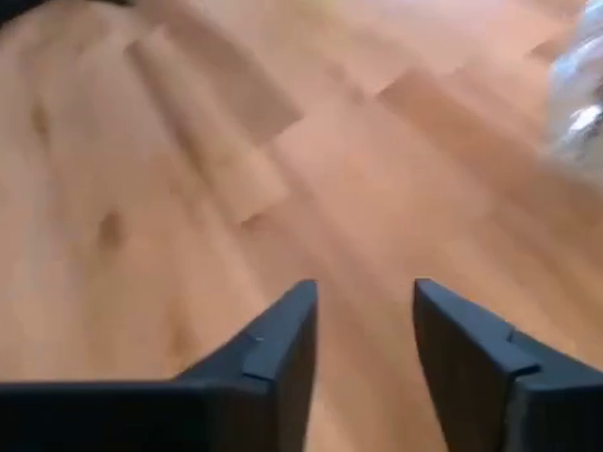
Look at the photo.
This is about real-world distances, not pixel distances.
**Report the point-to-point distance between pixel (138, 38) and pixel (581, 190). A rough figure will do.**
41 cm

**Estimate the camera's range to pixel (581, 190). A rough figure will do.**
20 cm

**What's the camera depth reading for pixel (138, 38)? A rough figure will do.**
42 cm

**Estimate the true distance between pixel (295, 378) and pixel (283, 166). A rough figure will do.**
21 cm

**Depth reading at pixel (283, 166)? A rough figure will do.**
27 cm

